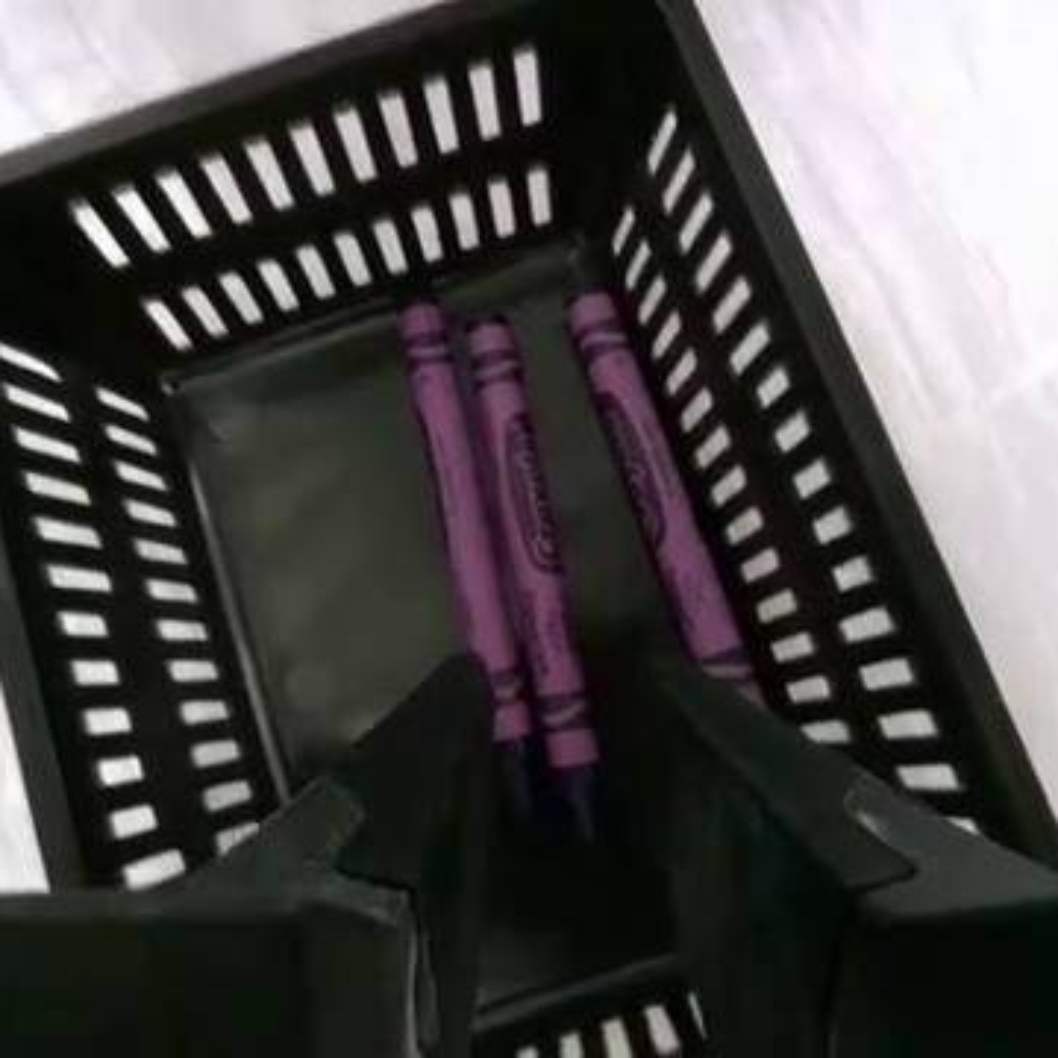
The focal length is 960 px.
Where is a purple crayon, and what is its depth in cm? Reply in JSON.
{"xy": [536, 571], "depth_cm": 16.1}
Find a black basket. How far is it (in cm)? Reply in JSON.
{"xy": [489, 160], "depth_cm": 15.4}
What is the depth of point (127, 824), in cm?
12.7
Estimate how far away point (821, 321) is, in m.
0.118
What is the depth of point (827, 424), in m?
0.119
